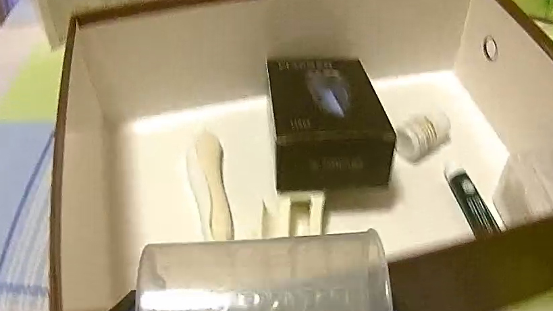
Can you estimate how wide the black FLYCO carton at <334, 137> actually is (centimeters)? roughly 8.0 cm
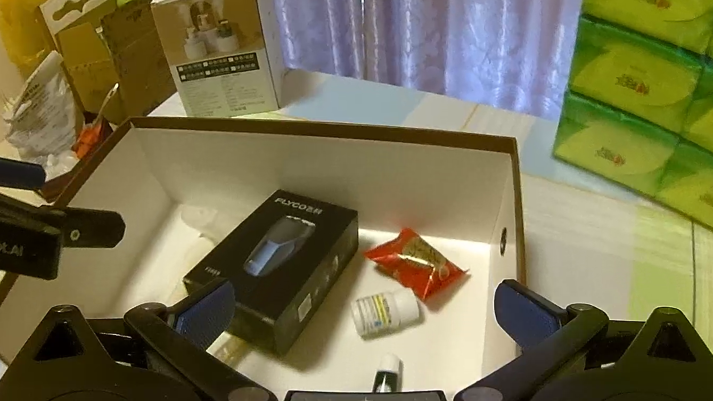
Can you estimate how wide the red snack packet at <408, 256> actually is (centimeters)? roughly 3.8 cm
